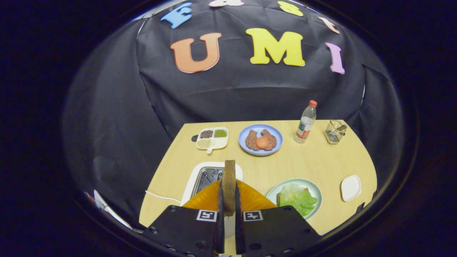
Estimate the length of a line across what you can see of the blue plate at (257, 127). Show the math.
Actual size ~ 21.0 cm
Edge pixels: (238, 140), (282, 140)
Apparent size = 282 - 238 = 44 px
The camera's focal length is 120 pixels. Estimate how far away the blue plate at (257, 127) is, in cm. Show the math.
Distance = focal length * actual size / apparent size = 120 * 21.0 / 44 = 57.3 cm
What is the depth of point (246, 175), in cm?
39.0
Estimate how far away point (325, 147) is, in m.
0.42
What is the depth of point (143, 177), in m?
0.58
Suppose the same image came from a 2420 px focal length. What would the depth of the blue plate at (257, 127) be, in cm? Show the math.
Distance = focal length * actual size / apparent size = 2420 * 21.0 / 44 = 1155.0 cm
